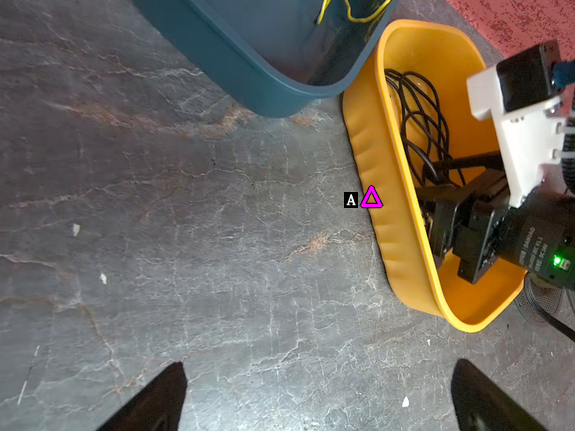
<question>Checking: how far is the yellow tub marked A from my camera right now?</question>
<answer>251 mm</answer>
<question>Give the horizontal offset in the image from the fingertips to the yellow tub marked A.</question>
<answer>right by 51 mm</answer>
